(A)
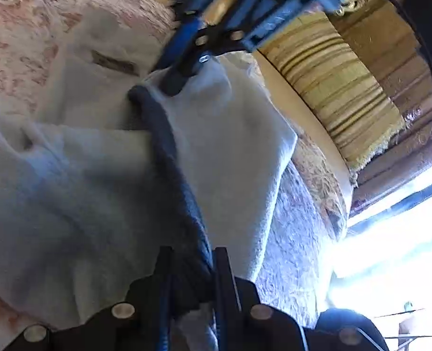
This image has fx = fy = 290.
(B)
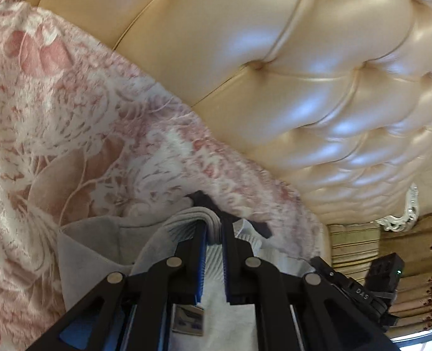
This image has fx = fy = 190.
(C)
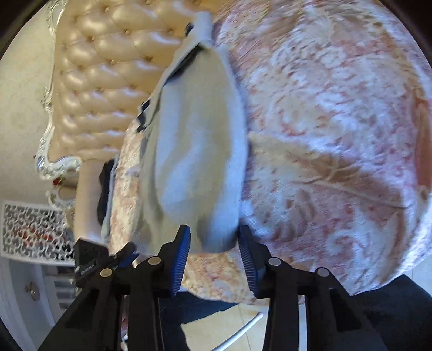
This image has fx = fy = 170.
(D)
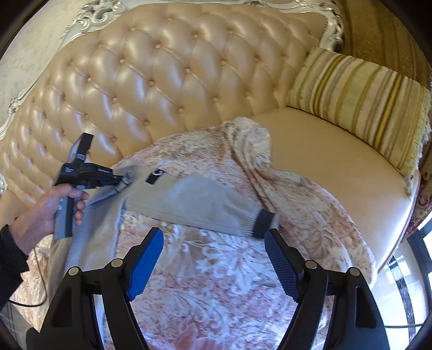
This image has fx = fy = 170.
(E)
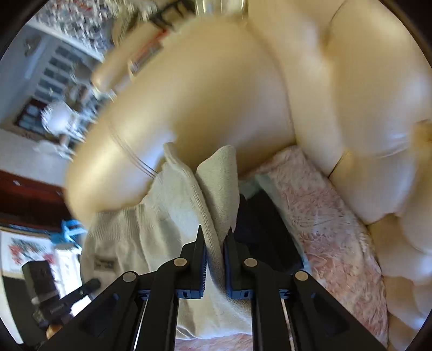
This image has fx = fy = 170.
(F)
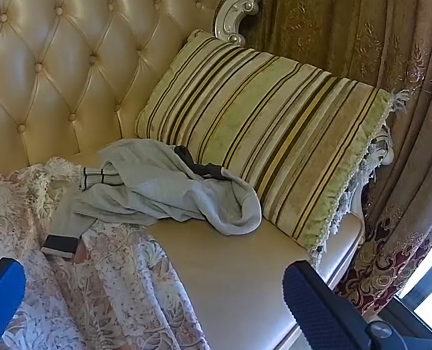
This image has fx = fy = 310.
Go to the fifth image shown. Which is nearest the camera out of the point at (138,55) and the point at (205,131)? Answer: The point at (205,131) is in front.
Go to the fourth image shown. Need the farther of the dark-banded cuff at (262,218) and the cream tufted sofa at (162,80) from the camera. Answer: The cream tufted sofa.
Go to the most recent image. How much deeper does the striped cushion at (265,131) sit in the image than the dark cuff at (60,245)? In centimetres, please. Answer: Just about 11.7 centimeters.
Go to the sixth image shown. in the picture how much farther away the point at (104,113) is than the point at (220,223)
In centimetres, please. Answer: Looks like 31.6 centimeters.
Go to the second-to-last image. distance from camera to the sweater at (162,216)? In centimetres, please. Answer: 23.4 centimeters from the camera.
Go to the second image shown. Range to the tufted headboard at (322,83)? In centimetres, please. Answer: About 18.5 centimeters.
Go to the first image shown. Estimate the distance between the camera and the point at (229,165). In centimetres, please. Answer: That's 19.5 centimeters.
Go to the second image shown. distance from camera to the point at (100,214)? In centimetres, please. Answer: Depth: 13.8 centimeters.
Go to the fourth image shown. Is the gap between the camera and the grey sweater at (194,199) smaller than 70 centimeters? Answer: yes
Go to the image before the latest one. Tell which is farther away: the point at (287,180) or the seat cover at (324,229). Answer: The point at (287,180), by depth.
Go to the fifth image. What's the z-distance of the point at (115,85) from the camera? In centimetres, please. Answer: I'd say 71.3 centimeters.
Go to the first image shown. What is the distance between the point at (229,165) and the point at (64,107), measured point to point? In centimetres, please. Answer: approx 12.1 centimeters
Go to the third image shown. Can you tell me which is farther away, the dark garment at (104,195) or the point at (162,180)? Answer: My answer is the dark garment at (104,195).
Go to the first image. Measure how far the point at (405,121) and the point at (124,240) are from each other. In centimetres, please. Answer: 129.9 centimeters
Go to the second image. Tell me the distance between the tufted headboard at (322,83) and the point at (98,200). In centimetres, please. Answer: Roughly 26.1 centimeters in a straight line.
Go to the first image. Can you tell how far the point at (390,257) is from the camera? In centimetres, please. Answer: I'd say 124.1 centimeters.
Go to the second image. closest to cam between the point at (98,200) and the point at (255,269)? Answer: The point at (255,269) sits closer.
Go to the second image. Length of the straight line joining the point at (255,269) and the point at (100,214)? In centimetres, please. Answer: That's roughly 12.9 centimeters.
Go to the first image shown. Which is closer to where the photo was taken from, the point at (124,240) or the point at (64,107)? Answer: The point at (124,240), it seems.
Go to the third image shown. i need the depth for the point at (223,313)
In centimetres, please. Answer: Roughly 70.6 centimeters from the viewpoint.
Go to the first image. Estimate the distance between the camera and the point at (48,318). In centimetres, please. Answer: I'd say 10.2 centimeters.
